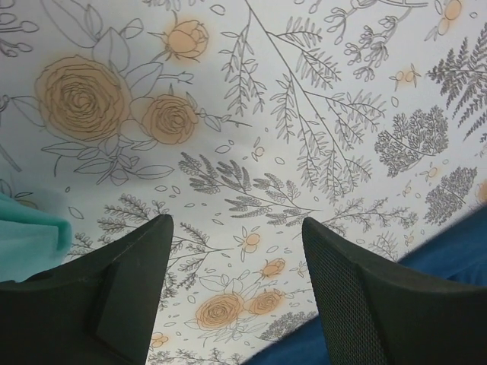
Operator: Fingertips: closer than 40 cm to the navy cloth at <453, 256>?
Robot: Yes.
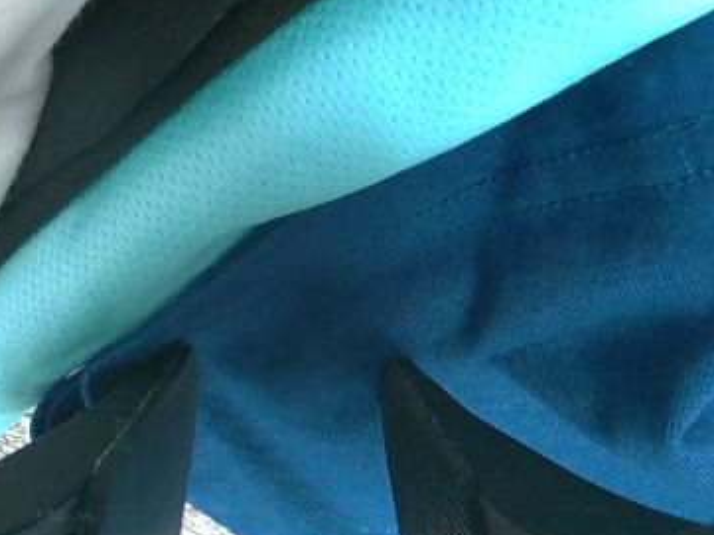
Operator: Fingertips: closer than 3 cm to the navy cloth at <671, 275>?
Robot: No.
